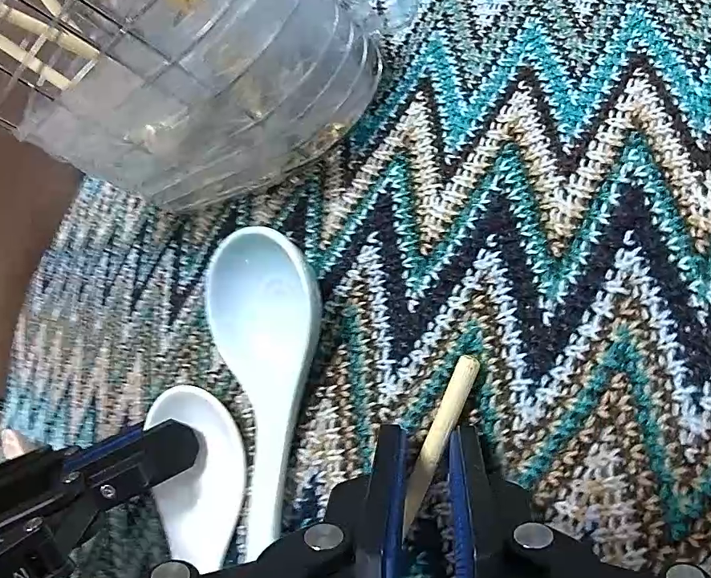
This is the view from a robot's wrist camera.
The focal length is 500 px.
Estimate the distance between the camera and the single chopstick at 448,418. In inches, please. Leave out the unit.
4.8
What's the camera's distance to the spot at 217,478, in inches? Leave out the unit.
6.4
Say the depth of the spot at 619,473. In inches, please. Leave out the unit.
3.8
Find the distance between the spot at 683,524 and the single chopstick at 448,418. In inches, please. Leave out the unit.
2.5
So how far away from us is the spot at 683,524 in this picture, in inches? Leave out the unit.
3.2
